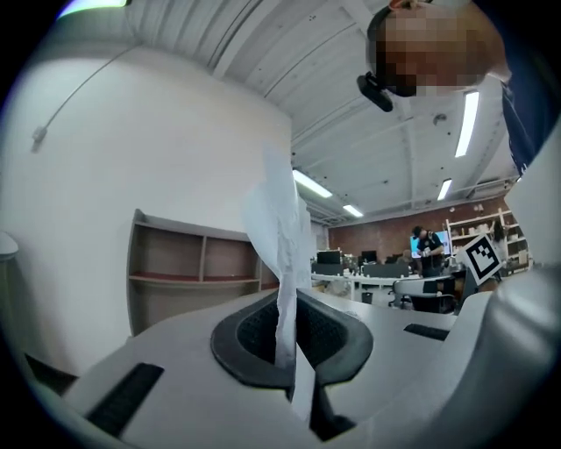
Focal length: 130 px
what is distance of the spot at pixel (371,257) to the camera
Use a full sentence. From the viewpoint of this photo, the spot at pixel (371,257) is 450.9 cm away.
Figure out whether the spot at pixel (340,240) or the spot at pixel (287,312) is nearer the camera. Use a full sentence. Between the spot at pixel (287,312) and the spot at pixel (340,240), the one closer to the camera is the spot at pixel (287,312).
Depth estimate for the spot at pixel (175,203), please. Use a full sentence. The spot at pixel (175,203) is at a depth of 57.1 cm.
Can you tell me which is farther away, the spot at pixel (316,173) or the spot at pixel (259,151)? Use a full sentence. Of the spot at pixel (316,173) and the spot at pixel (259,151), the more distant from the viewpoint is the spot at pixel (316,173).
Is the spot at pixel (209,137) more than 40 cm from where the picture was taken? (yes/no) yes
